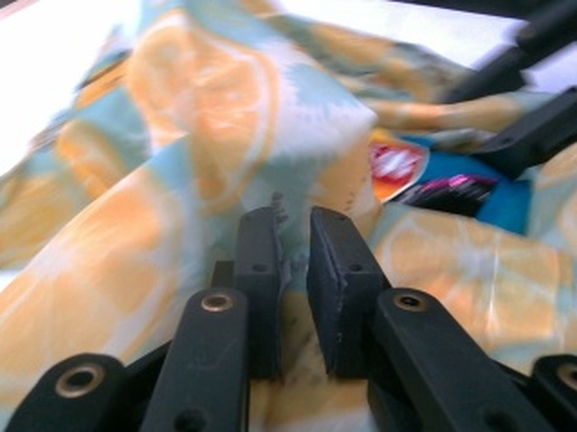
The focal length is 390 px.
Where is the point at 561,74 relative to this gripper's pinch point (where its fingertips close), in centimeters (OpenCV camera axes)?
(19.2, -10.7, 17.8)

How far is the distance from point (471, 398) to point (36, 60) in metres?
0.366

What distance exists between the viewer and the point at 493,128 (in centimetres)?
17.6

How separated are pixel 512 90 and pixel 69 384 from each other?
20.1 centimetres

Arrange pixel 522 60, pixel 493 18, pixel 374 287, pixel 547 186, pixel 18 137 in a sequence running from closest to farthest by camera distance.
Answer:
pixel 374 287, pixel 547 186, pixel 522 60, pixel 18 137, pixel 493 18

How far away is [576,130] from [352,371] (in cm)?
12.2

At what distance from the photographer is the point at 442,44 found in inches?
12.74

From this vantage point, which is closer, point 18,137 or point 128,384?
point 128,384

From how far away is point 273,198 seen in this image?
0.128 m

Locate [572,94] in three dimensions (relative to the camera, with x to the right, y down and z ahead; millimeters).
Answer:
(96, -41, 140)

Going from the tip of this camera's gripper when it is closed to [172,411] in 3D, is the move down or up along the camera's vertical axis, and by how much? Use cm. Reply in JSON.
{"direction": "down", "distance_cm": 1.8}

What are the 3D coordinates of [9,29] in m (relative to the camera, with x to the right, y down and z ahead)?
(-0.251, -0.169, 0.329)

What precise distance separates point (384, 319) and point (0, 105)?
12.19 inches

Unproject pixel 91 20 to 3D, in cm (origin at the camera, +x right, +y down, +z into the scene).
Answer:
(-18.0, -17.8, 34.0)

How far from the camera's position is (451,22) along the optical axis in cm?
34.8

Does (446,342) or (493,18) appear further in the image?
(493,18)

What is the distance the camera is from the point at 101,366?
58mm

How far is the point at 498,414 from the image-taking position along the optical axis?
0.050m

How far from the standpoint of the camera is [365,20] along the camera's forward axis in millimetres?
347

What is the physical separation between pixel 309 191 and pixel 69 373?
9.0 cm

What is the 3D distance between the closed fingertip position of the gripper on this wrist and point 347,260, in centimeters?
3.4

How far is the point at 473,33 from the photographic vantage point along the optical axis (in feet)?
1.097

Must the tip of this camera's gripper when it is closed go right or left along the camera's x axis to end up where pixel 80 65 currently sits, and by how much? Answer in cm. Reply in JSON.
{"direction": "left", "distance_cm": 16.3}

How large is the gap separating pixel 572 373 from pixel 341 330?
0.121 feet

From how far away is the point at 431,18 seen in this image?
354 mm

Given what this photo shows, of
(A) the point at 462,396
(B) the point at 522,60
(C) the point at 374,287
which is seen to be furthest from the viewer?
(B) the point at 522,60

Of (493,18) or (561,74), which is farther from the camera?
(493,18)
